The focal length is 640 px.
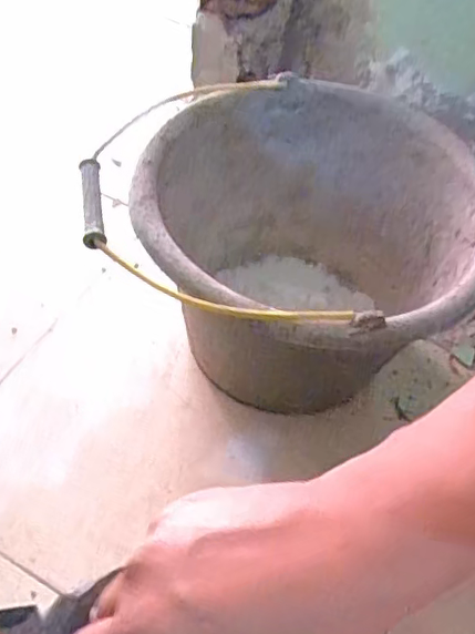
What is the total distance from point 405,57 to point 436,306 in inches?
18.33

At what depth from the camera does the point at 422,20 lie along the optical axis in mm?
949

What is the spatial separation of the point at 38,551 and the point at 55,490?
5.5cm

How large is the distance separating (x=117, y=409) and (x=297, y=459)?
0.576 ft

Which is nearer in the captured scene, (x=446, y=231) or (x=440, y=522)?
(x=440, y=522)

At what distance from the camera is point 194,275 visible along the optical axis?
1.478 feet

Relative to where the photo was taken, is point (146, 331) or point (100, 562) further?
point (146, 331)

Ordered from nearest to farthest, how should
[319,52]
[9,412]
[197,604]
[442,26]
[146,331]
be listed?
[197,604] < [9,412] < [146,331] < [319,52] < [442,26]

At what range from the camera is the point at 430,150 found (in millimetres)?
568

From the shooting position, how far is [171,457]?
1.855ft

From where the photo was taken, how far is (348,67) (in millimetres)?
833

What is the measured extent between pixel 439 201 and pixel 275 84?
0.181 metres

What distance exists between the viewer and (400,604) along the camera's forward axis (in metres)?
0.222

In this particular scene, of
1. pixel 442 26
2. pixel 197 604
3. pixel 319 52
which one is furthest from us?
pixel 442 26

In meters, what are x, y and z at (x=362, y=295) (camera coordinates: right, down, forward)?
(0.129, -0.022, 0.675)

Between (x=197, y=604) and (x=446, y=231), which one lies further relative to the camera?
(x=446, y=231)

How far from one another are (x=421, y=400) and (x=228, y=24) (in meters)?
0.539

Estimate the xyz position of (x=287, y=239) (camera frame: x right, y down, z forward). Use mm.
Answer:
(52, -81, 691)

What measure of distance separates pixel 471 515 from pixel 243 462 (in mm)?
362

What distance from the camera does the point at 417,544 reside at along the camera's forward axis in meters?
0.220

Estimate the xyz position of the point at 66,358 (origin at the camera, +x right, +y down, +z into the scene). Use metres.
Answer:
(-0.171, 0.042, 0.636)

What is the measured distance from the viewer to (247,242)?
0.670 m

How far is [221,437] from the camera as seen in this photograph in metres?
0.584
